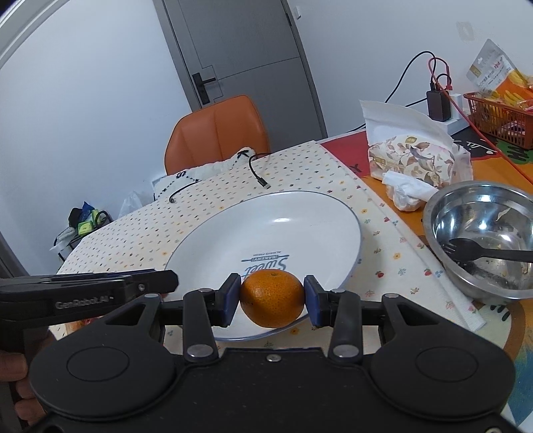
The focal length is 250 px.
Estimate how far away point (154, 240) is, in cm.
41.2
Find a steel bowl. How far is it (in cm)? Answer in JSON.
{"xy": [485, 248], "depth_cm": 17.0}
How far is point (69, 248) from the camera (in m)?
1.614
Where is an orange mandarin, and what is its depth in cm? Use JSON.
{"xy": [272, 298], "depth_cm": 12.1}
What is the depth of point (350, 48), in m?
0.965
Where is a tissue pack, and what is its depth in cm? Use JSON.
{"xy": [413, 160], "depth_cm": 27.5}
